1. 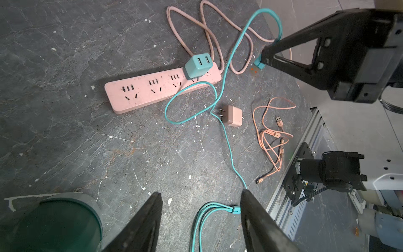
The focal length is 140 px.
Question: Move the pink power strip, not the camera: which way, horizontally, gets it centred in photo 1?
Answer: right

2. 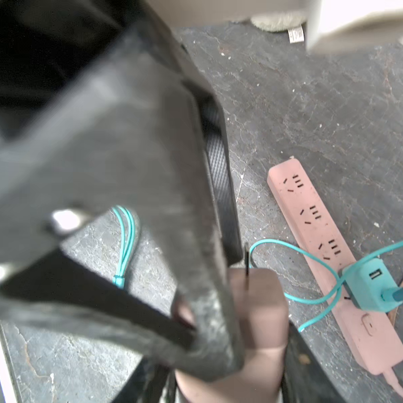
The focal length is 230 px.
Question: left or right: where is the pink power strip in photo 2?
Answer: right

